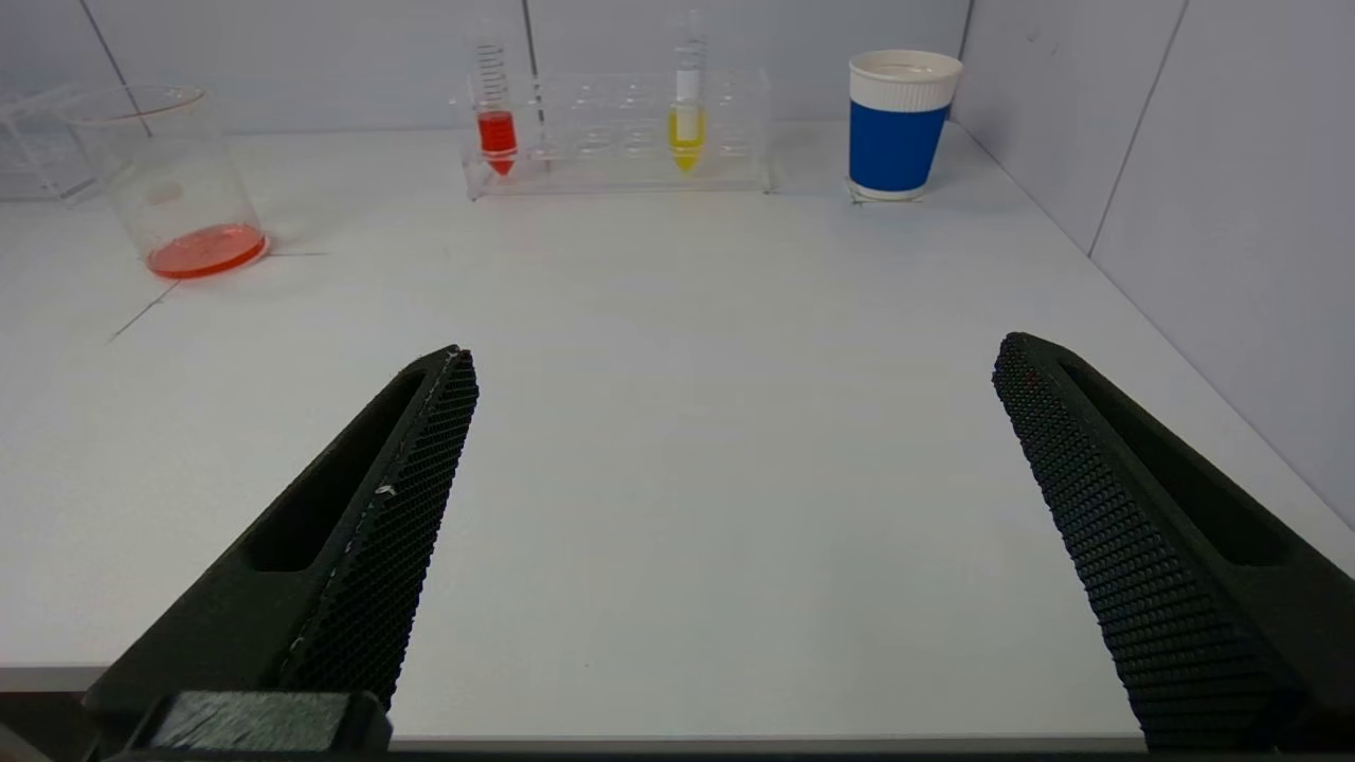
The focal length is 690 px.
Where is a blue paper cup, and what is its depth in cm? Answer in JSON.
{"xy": [905, 80], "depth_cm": 45.4}
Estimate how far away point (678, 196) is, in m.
0.530
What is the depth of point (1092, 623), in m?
0.237
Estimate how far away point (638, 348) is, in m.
0.374
